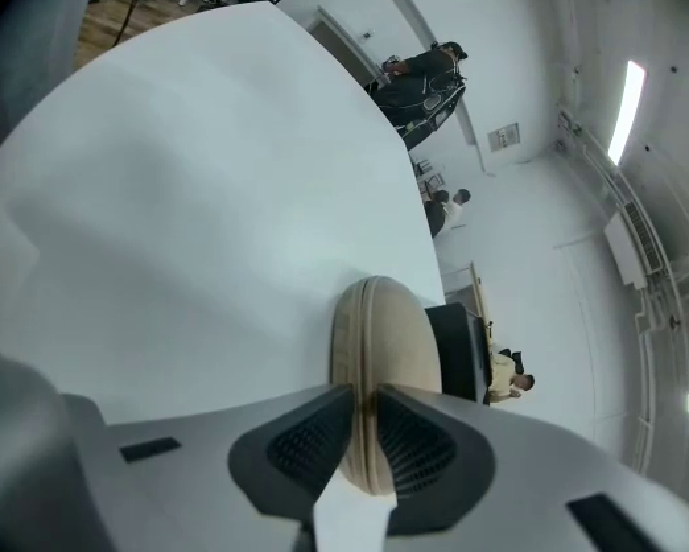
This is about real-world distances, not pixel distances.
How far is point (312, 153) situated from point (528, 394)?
345.4cm

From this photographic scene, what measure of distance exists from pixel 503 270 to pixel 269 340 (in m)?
3.385

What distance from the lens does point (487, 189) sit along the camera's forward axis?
112.99 inches

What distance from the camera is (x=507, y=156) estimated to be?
8.256 feet

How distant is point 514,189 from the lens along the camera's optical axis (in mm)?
2539

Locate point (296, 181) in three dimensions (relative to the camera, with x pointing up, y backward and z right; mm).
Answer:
(82, -165, -43)

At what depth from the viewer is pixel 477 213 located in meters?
2.936

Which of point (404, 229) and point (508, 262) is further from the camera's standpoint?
point (508, 262)

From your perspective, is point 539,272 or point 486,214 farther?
point 486,214

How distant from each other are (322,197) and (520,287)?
3288 millimetres

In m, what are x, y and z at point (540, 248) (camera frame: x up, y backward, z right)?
(0.433, -2.142, 2.842)

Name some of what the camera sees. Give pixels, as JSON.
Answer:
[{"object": "case", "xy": [386, 340]}]

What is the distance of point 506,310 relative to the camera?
7.654 feet

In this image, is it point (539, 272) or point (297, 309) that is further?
point (539, 272)

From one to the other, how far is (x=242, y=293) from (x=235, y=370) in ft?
0.135

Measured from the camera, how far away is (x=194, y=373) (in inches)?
3.01

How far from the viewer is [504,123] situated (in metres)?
2.013

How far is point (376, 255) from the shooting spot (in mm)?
237
